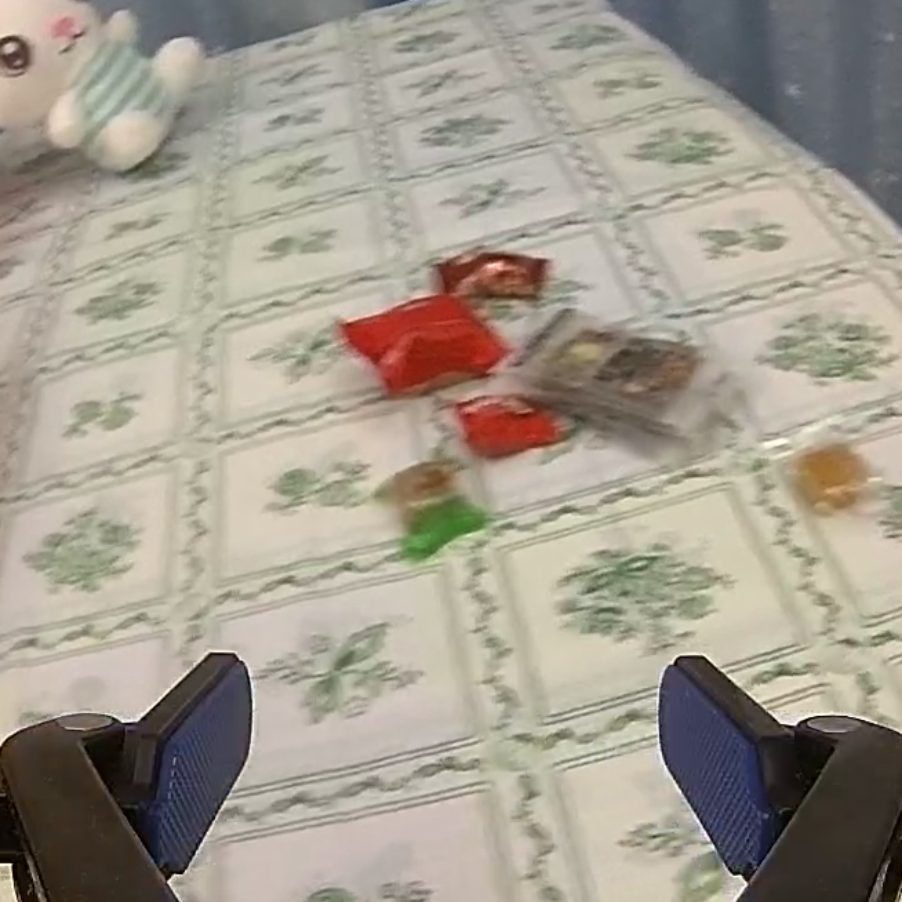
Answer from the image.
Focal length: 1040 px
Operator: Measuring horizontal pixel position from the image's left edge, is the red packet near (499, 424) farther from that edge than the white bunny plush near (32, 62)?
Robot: yes
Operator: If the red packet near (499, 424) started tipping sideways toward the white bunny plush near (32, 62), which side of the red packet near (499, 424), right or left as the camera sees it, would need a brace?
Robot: left
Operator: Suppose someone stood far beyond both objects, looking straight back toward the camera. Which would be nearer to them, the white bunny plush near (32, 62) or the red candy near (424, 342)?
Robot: the white bunny plush
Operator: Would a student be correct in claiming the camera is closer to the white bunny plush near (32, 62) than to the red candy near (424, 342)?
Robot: no
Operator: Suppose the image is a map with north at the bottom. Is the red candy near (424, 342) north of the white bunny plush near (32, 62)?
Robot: yes
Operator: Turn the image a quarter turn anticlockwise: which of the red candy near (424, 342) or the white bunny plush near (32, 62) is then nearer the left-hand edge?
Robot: the white bunny plush
